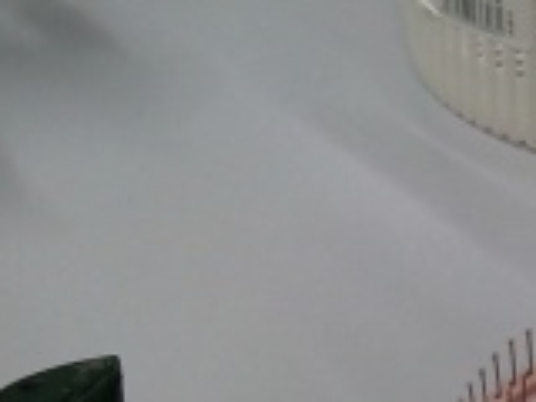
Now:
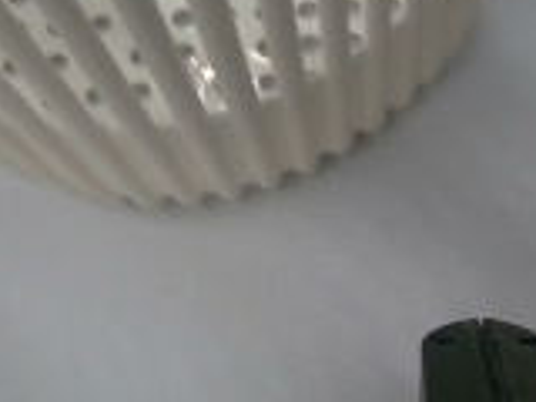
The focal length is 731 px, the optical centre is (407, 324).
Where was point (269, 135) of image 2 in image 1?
out of view
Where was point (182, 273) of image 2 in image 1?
out of view
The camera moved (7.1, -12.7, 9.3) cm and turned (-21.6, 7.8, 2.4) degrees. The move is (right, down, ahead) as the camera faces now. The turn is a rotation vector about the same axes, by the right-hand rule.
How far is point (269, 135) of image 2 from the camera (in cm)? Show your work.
Same point in image 1: out of view, so can't triangulate
Depth ≈ 12.0 cm
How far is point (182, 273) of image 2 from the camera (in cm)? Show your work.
Same point in image 1: out of view, so can't triangulate
Depth ≈ 13.4 cm
